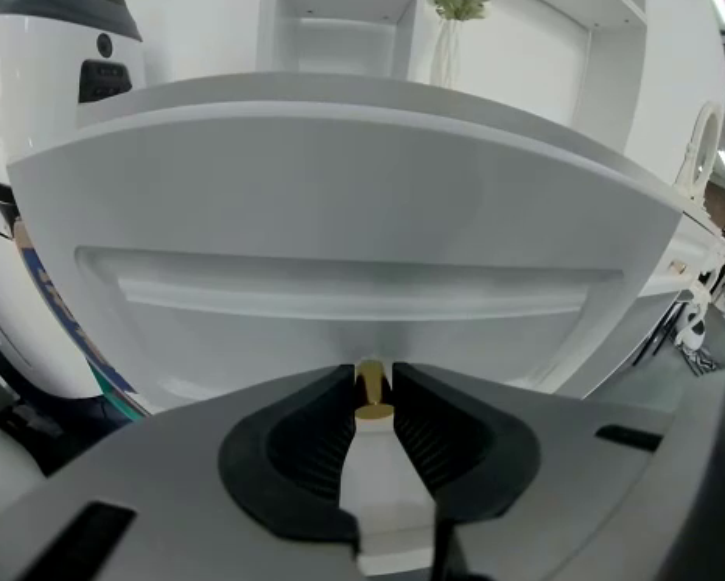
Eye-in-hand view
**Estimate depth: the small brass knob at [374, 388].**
10.9 centimetres

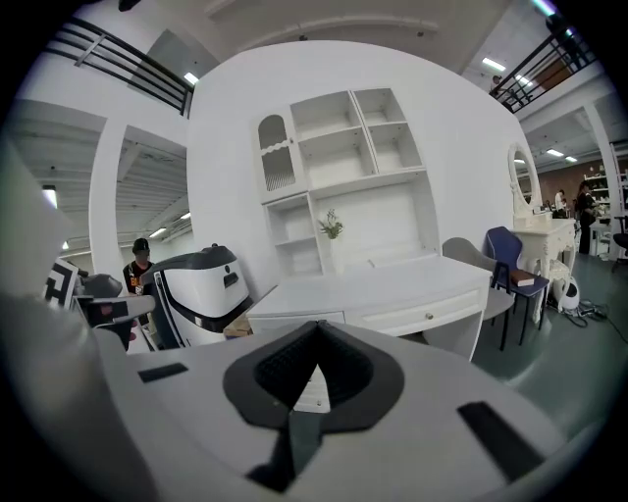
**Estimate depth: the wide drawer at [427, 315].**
44.4 centimetres

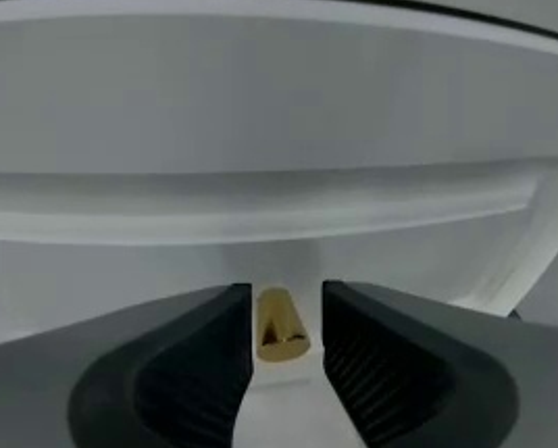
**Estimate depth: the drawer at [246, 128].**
7.7 centimetres

